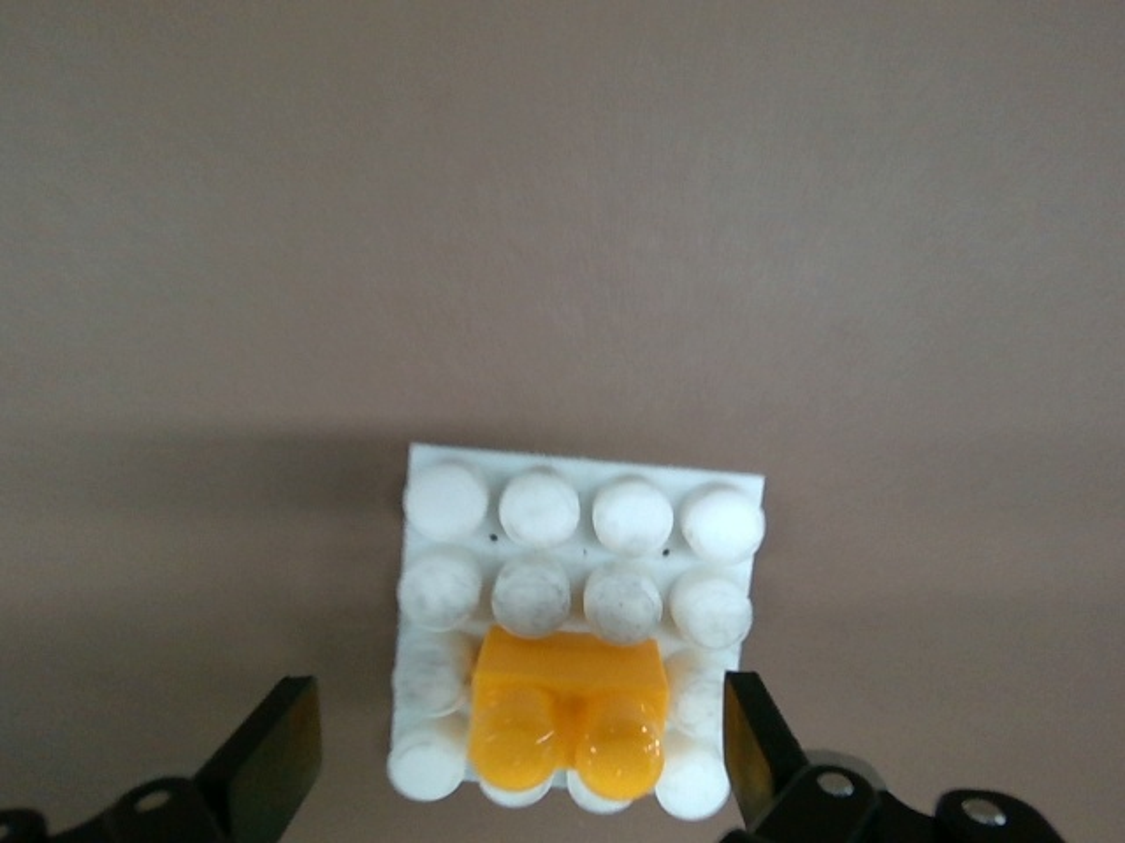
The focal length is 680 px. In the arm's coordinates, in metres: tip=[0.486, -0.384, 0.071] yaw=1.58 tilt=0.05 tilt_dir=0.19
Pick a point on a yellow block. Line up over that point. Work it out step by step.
Yellow block: at (566, 710)
Spot straight below the gripper: (534, 600)
Error right in the image ≈ 0.010 m
Error up in the image ≈ -0.022 m
Image right, in the arm's axes = (cos(yaw), sin(yaw)) = (cos(1.58), sin(1.58)) = (-0.009, 1.000)
Image up, in the arm's axes = (-sin(yaw), cos(yaw)) = (-1.000, -0.009)
Move = error right * image right + error up * image up = 0.010 * (-0.009, 1.000) + (-0.022) * (-1.000, -0.009) = (0.022, 0.010) m
Goal = tip + move = (0.486, -0.384) + (0.022, 0.010) = (0.508, -0.374) m
Length of the move = sqrt(0.022^2 + 0.010^2) = 0.024 m
Already lined up (within 0.02 m)? 0.024 >= 0.02, so no
